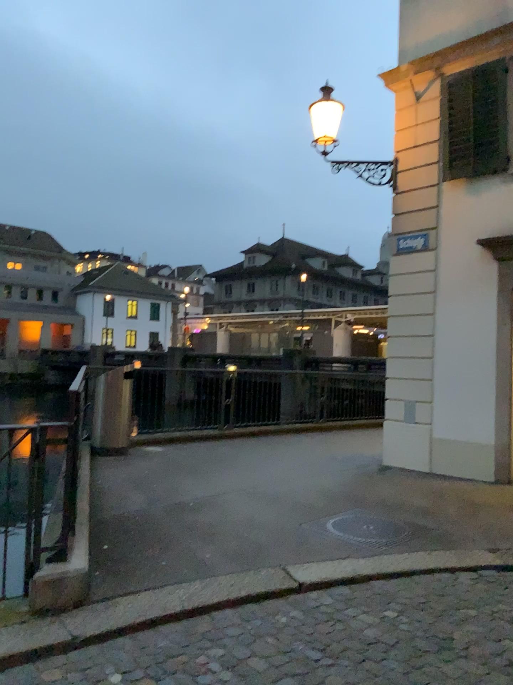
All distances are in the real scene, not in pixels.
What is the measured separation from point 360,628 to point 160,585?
1171mm

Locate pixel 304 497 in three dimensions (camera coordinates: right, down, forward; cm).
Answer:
(43, 142, 496)

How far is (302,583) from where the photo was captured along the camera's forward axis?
3.48m

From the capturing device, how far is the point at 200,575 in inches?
139

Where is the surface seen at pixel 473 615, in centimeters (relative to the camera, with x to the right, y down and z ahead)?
(120, 154, 313)

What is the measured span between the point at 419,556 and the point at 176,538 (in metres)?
1.76

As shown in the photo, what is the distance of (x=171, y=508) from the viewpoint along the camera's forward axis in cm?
462

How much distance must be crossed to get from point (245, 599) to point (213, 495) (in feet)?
5.06

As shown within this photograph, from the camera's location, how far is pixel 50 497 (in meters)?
3.32

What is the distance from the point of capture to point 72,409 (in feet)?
11.0

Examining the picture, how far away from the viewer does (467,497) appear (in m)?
4.93

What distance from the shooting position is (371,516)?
4.67m

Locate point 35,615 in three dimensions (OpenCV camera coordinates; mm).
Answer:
(-1202, 1525, 3090)

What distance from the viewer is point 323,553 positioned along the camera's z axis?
4156mm

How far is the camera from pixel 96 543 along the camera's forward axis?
13.2ft
